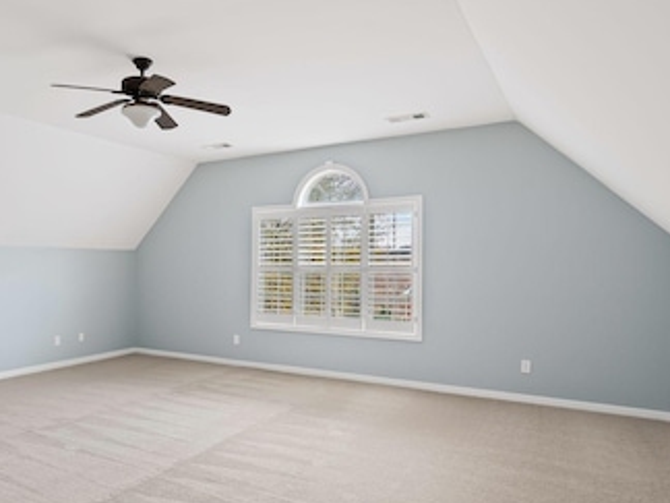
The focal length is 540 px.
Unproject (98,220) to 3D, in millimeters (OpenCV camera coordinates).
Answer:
(-3034, -395, 6395)

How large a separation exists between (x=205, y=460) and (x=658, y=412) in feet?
12.8

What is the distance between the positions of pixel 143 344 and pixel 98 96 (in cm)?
427

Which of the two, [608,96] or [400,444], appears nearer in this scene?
[608,96]

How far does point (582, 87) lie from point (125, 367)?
18.3ft

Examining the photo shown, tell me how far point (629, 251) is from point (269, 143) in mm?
3539

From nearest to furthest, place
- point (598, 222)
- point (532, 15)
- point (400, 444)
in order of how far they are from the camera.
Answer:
point (532, 15)
point (400, 444)
point (598, 222)

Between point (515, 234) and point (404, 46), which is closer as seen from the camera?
point (404, 46)

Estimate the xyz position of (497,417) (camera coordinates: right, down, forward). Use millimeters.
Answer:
(1322, 1446, 4980)

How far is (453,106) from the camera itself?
4.99 metres

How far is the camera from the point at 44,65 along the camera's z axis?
11.1 feet

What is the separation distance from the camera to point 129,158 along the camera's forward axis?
597 centimetres

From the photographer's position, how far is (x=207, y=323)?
699 centimetres

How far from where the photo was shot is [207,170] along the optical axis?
7040mm

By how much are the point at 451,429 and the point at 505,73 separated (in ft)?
8.77

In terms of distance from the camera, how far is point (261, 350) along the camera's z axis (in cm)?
667

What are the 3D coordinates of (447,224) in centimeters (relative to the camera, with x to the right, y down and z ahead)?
(105, -25, 585)

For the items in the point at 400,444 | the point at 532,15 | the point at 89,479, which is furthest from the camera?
the point at 400,444

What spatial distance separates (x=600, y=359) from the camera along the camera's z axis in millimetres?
5306

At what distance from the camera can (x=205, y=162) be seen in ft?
23.1

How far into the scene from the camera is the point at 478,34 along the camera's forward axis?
332cm

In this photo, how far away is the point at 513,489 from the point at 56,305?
5.38 m

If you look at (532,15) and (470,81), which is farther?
(470,81)
